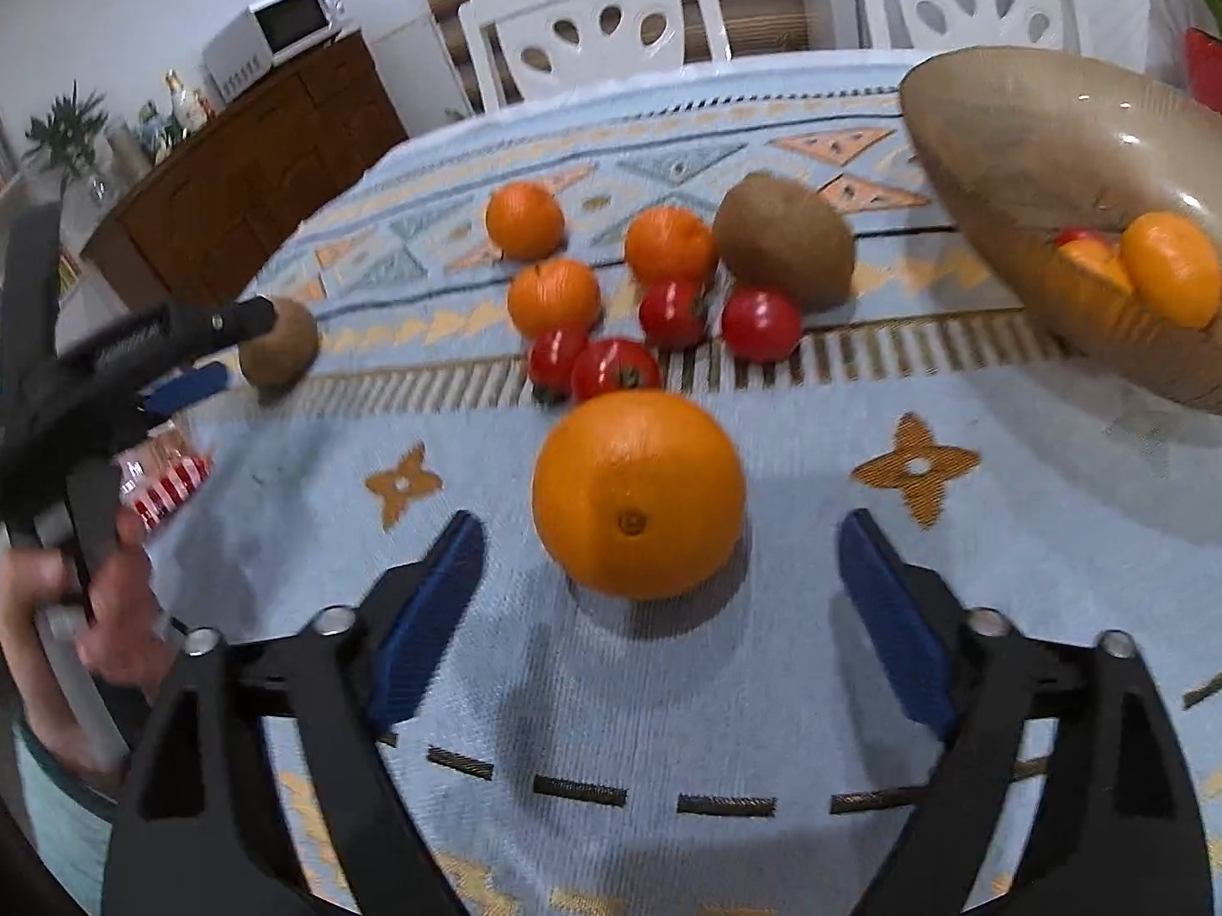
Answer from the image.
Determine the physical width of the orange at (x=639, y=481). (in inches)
around 2.1 inches
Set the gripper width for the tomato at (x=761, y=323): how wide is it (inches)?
around 1.2 inches
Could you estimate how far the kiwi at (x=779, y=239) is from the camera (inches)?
around 7.2 inches
